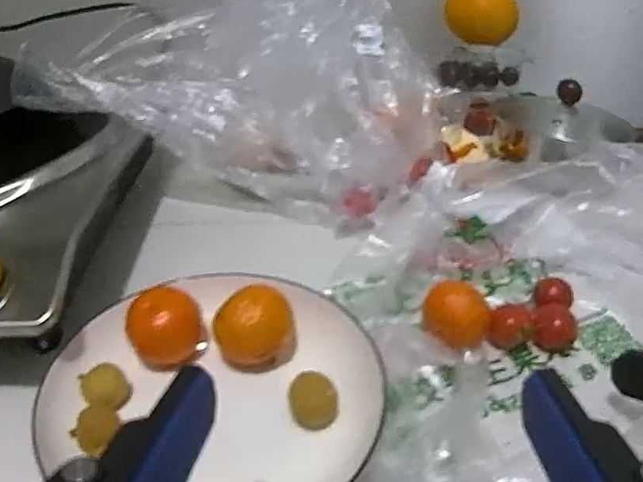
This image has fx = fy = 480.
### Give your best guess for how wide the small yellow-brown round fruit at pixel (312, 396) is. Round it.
I'd put it at 2 centimetres.

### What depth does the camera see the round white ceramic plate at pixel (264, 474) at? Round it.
I'd estimate 20 centimetres.

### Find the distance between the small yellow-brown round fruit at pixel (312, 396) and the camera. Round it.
Maybe 21 centimetres.

